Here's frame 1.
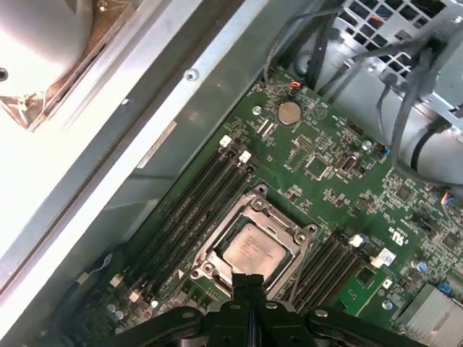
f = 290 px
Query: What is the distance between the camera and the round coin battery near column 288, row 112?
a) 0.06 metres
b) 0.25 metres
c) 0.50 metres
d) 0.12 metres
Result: b
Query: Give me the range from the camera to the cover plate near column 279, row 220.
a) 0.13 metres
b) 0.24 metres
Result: b
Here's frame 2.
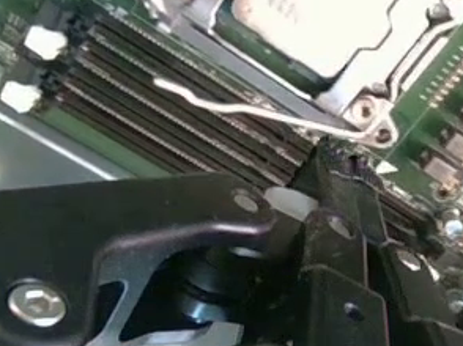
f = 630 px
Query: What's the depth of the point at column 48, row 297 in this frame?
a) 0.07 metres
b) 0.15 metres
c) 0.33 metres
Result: a
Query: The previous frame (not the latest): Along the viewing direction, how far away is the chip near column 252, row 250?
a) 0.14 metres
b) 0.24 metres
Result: b
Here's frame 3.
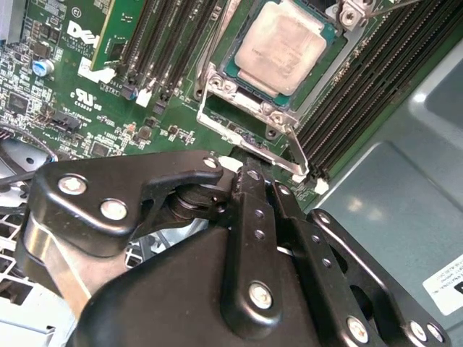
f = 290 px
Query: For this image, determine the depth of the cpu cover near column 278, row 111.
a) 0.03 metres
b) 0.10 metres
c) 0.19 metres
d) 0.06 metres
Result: c
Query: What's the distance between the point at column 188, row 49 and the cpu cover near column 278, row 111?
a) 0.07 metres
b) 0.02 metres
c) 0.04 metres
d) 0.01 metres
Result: a
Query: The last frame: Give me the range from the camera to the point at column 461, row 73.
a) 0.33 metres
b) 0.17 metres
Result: b
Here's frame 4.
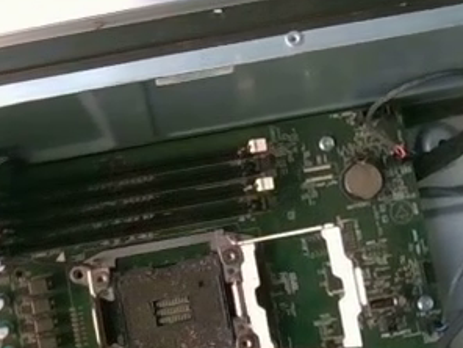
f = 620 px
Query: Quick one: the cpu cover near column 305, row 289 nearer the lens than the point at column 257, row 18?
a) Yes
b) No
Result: b
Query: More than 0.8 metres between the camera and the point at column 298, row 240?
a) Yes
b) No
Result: b
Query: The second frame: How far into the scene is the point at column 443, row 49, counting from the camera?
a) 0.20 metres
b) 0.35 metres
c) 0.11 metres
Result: a
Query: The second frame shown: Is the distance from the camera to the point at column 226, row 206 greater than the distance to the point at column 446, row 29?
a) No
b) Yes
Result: a
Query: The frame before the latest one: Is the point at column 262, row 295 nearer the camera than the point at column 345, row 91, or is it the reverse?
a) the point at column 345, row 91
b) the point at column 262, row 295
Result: b
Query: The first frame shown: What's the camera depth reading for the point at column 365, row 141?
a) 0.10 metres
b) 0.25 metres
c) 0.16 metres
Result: b
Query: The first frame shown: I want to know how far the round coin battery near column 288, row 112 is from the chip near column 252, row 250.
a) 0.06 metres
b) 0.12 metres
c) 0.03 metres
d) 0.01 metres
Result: b
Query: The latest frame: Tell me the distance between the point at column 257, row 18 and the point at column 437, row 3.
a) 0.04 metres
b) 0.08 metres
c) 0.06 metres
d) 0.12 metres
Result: c
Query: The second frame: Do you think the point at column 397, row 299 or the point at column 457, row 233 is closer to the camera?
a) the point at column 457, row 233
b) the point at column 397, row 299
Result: b
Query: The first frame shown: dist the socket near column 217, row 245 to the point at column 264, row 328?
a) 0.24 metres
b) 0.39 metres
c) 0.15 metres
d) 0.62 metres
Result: c
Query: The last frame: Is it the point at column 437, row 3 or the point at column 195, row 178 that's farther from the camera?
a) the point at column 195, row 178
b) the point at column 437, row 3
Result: a
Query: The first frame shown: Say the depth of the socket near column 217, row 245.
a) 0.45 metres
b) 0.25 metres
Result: b
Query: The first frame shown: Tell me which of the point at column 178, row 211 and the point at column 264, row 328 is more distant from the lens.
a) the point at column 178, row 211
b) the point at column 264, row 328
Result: a
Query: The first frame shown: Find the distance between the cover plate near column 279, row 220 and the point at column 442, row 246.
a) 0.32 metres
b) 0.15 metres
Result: b
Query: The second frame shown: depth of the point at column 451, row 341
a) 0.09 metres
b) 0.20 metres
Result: a
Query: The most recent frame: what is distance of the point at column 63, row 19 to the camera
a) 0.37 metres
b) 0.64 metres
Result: a
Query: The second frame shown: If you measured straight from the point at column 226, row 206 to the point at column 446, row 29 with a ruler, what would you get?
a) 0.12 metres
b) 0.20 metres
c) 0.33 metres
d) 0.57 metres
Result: a
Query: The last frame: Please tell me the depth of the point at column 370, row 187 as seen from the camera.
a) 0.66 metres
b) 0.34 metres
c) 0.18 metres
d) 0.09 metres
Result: b
